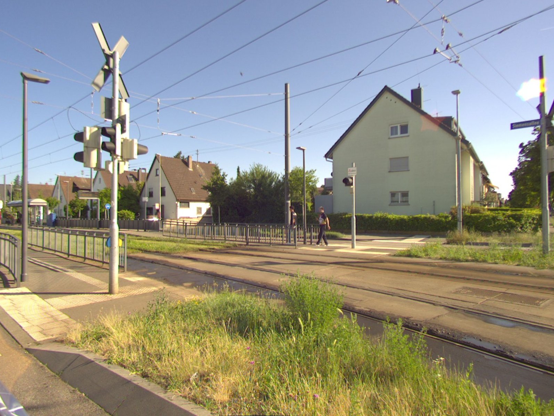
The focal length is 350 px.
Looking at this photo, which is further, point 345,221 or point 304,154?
point 345,221

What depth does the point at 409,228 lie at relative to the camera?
916 inches

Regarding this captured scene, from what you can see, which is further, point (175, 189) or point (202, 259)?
point (175, 189)

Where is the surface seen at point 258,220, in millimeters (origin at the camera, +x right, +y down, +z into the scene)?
(-1672, 1079, 31209)

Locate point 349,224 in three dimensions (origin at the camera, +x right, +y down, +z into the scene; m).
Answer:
(5.33, 1.17, 25.84)

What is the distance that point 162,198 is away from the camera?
48.9 metres

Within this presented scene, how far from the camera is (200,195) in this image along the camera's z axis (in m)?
50.6

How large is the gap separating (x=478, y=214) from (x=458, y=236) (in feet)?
21.7

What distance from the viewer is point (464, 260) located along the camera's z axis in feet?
34.0

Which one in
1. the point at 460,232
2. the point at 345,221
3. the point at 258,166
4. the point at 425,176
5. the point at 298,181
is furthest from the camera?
the point at 258,166

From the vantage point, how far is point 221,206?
3403 cm

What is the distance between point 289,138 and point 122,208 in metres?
32.5

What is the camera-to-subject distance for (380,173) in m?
29.9

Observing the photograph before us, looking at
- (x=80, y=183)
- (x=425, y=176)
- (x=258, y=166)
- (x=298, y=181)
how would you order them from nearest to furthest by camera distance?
(x=298, y=181)
(x=425, y=176)
(x=258, y=166)
(x=80, y=183)

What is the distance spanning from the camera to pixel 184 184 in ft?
164

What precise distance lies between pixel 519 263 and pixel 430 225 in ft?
43.4

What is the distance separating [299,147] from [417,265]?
843cm

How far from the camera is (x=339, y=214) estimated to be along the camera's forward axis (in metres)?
31.9

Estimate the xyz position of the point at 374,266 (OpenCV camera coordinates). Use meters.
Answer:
(2.64, 1.54, 9.54)

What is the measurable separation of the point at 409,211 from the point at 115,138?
1037 inches

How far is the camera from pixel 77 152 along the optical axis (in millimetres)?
6338

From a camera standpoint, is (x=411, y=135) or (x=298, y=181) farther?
(x=411, y=135)

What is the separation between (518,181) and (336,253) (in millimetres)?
50784
